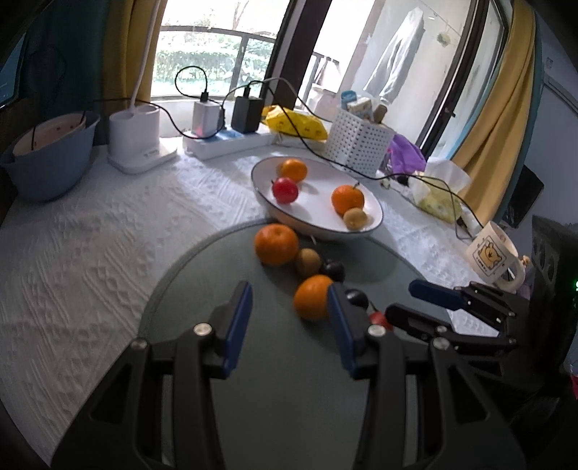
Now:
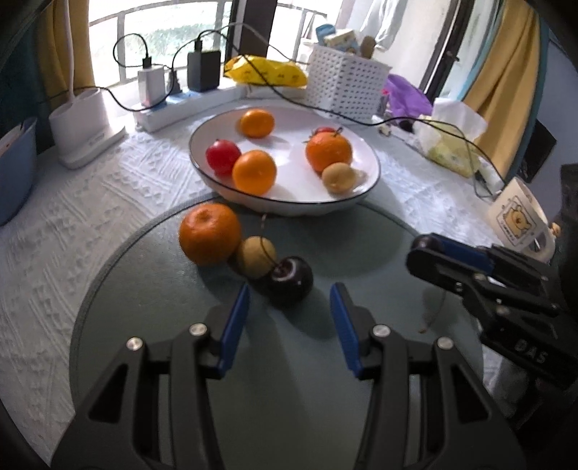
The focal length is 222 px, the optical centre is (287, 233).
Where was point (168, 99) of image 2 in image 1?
[218, 135]
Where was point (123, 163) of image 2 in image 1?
[181, 180]
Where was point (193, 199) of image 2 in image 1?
[251, 220]
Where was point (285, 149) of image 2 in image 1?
[313, 193]
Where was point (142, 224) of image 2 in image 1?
[212, 233]
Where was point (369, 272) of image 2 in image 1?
[374, 282]
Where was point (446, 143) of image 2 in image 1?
[434, 195]
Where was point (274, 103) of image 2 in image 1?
[301, 153]
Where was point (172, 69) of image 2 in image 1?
[222, 107]
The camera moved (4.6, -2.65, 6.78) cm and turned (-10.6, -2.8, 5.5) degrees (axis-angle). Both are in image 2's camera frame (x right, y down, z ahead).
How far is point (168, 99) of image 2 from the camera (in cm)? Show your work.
Same point in image 1: (218, 135)
Lens distortion: too large to triangulate
Depth ≈ 23.9 cm
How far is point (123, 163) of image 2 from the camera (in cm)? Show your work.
Same point in image 1: (181, 180)
Lens distortion: too large to triangulate
Depth ≈ 18.5 cm
